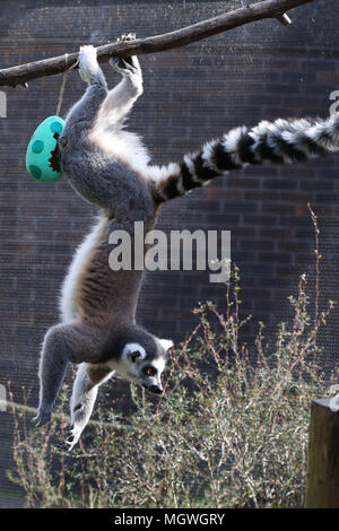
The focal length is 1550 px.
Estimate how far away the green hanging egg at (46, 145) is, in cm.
568.4
